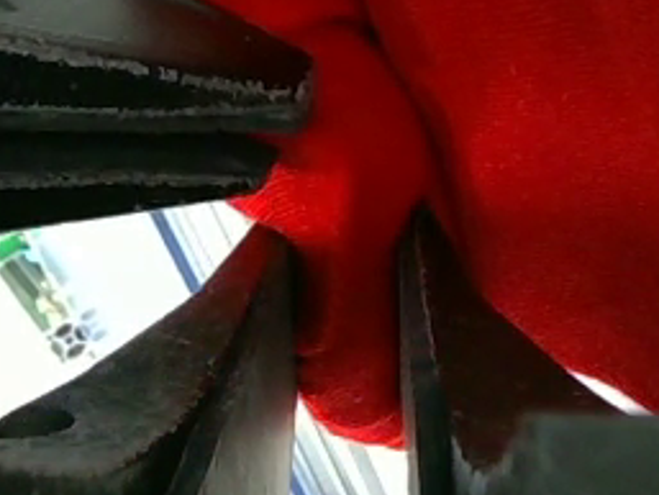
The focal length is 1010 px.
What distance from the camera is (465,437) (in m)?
0.070

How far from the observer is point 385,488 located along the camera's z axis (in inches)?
11.28

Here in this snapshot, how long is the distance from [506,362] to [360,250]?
3.7cm

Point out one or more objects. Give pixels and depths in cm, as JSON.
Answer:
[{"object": "red sock", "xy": [626, 83], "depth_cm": 9.0}]

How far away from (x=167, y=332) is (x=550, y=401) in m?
0.038

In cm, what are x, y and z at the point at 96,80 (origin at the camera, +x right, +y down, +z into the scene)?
(-2.1, -1.5, 9.2)

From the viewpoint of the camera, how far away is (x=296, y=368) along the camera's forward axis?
0.137 meters

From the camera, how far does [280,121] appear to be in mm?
111

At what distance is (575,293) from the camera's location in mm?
114

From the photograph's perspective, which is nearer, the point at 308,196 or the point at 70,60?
the point at 70,60

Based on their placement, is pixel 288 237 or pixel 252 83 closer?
pixel 252 83

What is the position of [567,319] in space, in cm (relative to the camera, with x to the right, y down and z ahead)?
(2.7, 0.8, 11.7)

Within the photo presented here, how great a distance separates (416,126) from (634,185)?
0.115 feet

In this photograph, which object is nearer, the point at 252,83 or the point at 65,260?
the point at 252,83

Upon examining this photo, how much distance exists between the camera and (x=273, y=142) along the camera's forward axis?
11.7cm

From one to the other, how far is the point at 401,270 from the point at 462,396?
0.044 metres

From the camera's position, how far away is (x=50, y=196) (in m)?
0.100

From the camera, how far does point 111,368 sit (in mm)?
92
